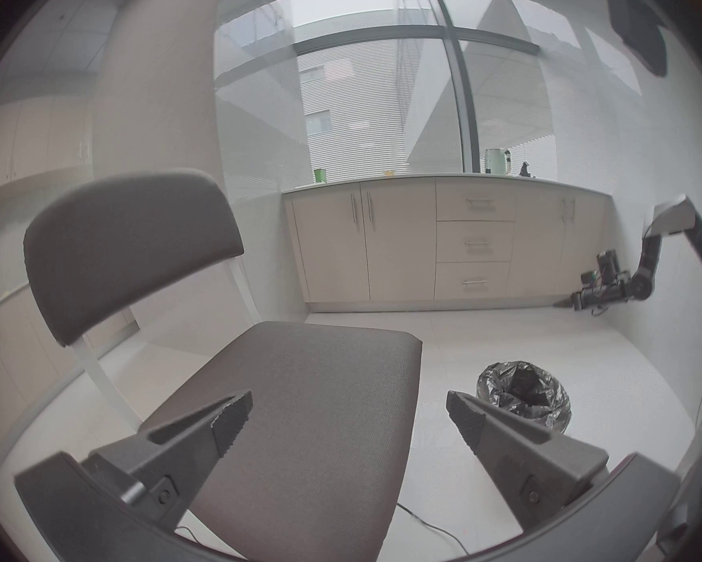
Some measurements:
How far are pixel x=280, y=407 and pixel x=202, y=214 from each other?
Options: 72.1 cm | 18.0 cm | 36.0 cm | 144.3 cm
36.0 cm
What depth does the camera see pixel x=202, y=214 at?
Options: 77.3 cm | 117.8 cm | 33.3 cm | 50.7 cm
33.3 cm
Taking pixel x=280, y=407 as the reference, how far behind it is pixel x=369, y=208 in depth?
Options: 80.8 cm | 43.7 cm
80.8 cm
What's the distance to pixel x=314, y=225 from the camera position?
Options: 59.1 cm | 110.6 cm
110.6 cm
